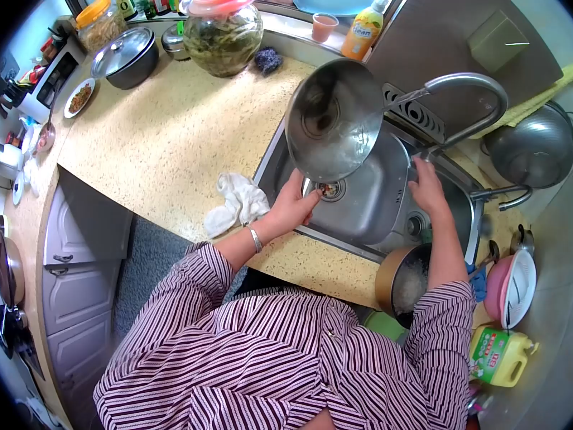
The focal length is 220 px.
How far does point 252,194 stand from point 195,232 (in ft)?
0.52

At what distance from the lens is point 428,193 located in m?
0.37

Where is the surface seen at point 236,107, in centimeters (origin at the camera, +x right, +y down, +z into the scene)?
(-13.2, -27.8, 51.5)

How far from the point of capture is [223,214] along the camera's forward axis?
1.494 feet

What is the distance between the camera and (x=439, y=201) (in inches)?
13.65

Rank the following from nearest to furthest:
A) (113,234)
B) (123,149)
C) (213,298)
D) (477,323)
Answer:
(213,298) → (123,149) → (477,323) → (113,234)

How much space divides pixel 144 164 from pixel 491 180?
1.18 meters

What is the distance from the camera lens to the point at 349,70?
339 millimetres

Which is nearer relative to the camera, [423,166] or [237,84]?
[423,166]

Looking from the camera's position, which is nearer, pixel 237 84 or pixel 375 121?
pixel 375 121

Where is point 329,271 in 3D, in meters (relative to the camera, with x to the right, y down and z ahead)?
(0.097, 0.130, 0.490)

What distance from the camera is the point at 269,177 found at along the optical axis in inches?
20.02

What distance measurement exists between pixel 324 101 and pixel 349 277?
0.39 metres

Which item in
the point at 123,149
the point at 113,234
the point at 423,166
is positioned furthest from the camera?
the point at 113,234

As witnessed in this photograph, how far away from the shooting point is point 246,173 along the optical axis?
0.50 meters

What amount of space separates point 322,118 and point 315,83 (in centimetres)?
8.2

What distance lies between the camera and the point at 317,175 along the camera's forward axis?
1.378 ft

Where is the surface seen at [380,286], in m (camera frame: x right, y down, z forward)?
(0.223, 0.171, 0.474)

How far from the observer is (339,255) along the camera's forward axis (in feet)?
1.62

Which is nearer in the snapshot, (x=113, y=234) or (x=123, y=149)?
(x=123, y=149)

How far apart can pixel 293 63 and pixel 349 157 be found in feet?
1.17

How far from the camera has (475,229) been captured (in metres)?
0.56

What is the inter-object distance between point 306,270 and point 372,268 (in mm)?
168
